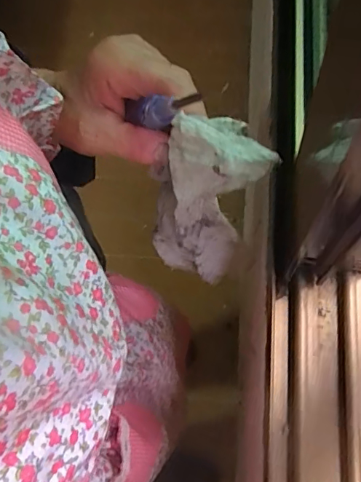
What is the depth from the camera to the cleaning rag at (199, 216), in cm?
32.0
